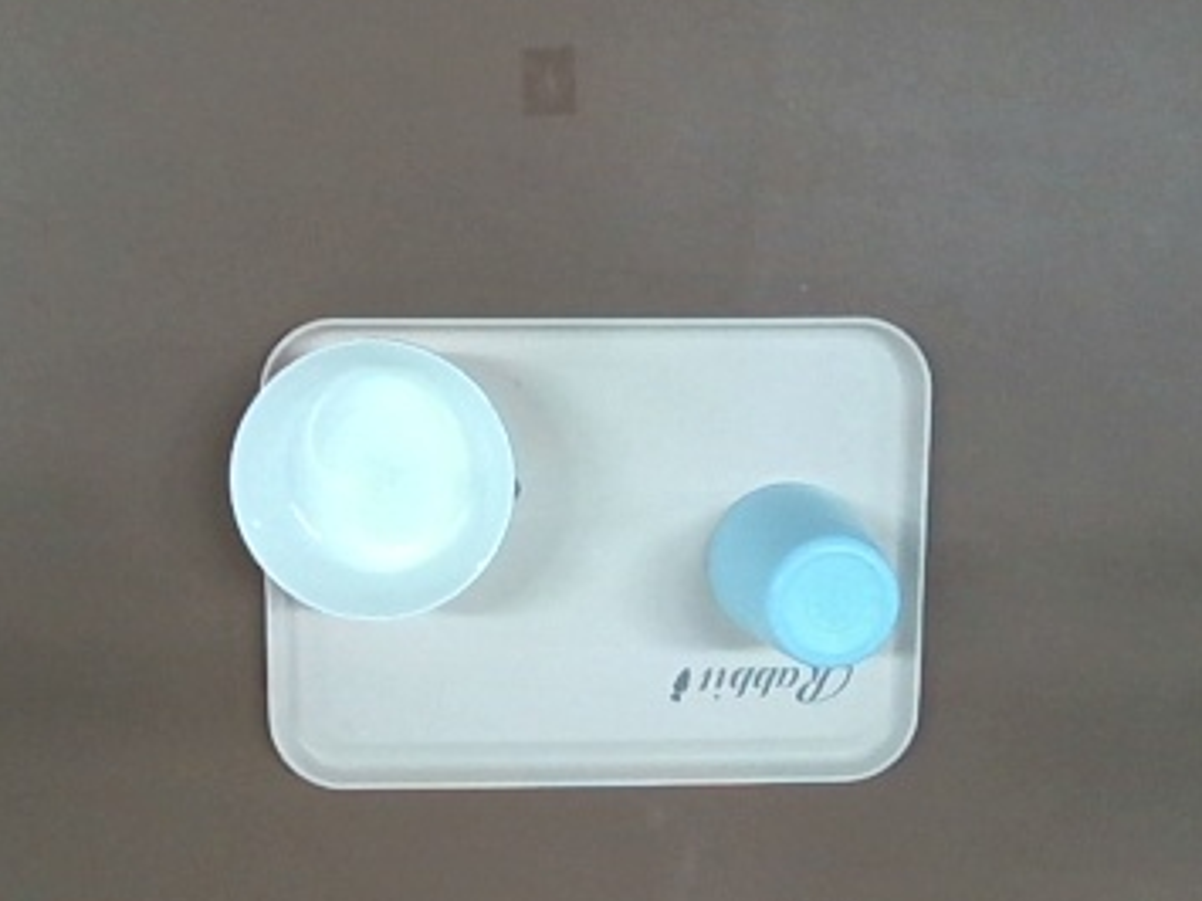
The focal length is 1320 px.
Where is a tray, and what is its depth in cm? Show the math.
Location: (587, 665)
Edge pixels: (597, 324), (600, 785)
Size in pixels = sqrt((600 - 597)^2 + (785 - 324)^2) = 461 px
Actual size ≈ 21.8 cm
Depth = focal length * actual size / size in pixels = 1320 * 21.8 / 461 = 62.4 cm
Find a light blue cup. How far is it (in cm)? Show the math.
Location: (804, 580)
Edge pixels: (749, 634), (856, 526)
Size in pixels = sqrt((856 - 749)^2 + (634 - 526)^2) = 152 px
Actual size ≈ 6.4 cm
Depth = focal length * actual size / size in pixels = 1320 * 6.4 / 152 = 55.6 cm
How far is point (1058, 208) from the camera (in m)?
0.598
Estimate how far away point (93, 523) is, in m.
0.603
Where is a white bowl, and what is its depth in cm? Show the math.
Location: (374, 455)
Edge pixels: (231, 479), (512, 479)
Size in pixels = 512 - 231 = 281 px
Actual size ≈ 11.8 cm
Depth = focal length * actual size / size in pixels = 1320 * 11.8 / 281 = 55.4 cm
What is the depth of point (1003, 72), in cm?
58.9
